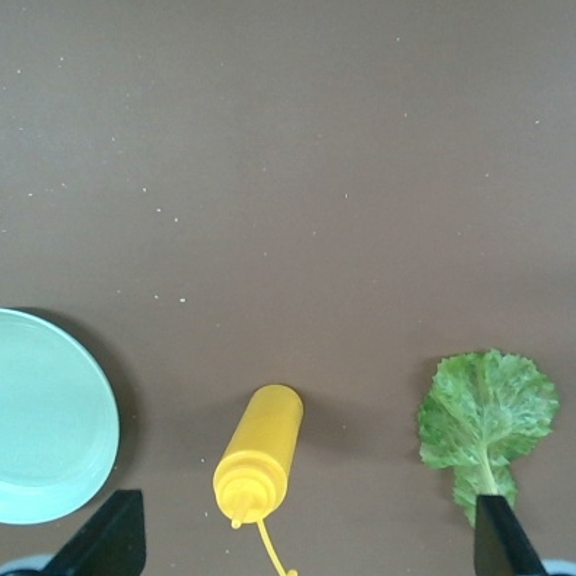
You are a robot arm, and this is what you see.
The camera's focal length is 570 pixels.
Operator: Sideways direction to move the gripper away from the lettuce leaf?
Robot: left
Operator: Is the straight-line separation between the yellow squeeze bottle and the gripper's fingertips at most 80 mm? True or false?
Robot: false
Operator: Would the gripper's fingertips be past the lettuce leaf after a 220 mm push forward? True or false?
Robot: false
